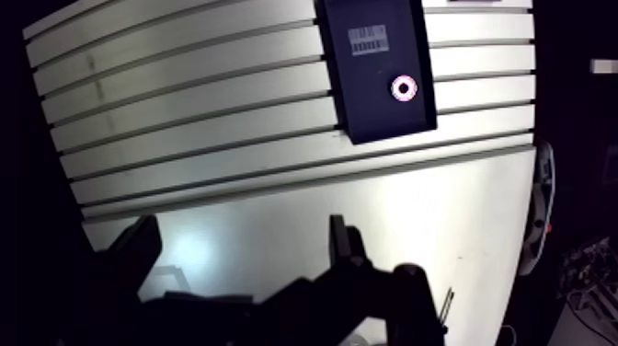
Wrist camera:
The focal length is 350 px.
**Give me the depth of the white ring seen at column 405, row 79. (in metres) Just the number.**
0.449

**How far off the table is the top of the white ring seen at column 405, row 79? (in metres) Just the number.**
0.016

